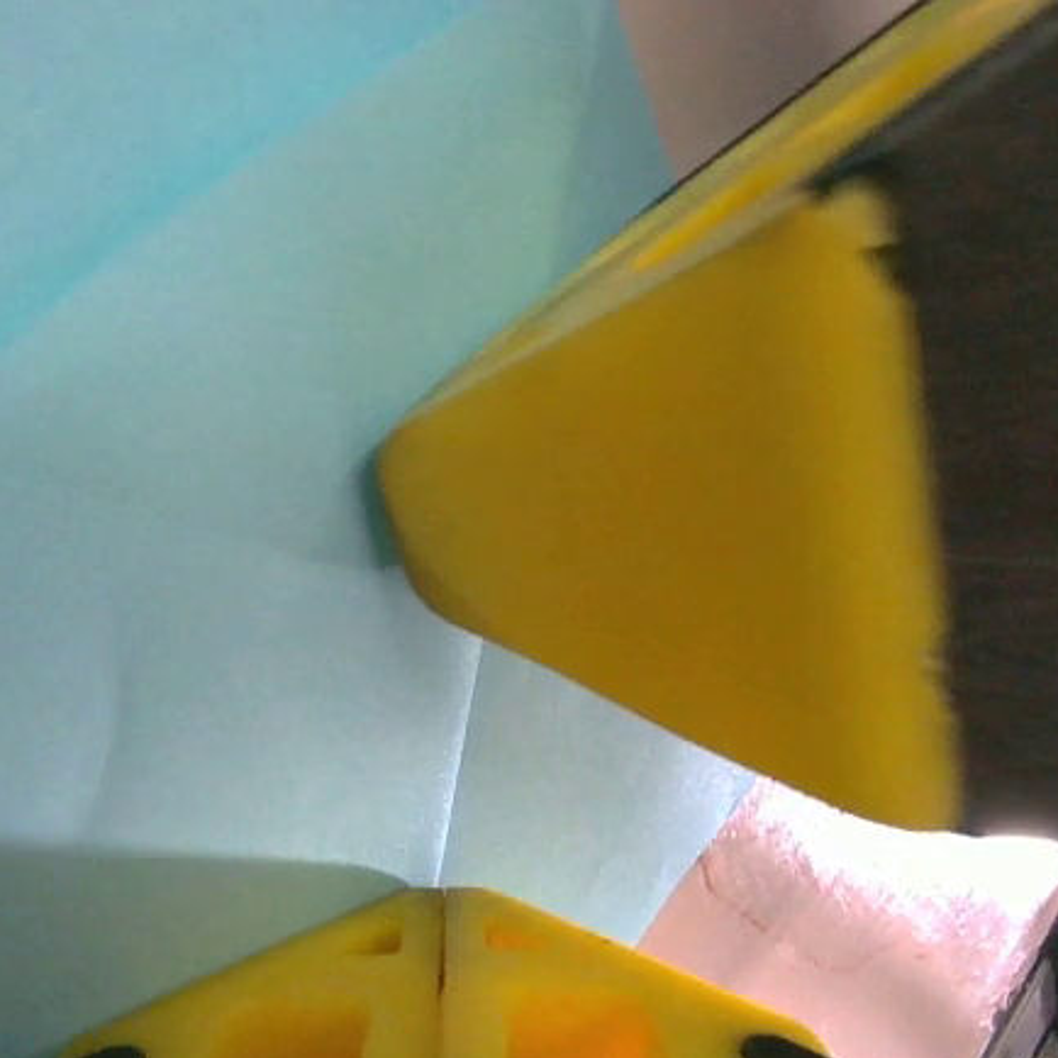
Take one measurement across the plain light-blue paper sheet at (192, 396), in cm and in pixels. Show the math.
Real size ≈ 6.7 cm
Edges: (191, 73), (195, 972)
Apparent size = √((195 − 191)² + (972 − 73)²) = 899 px
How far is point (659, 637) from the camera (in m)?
0.06
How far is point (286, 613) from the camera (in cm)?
7.6
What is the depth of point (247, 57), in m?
0.07
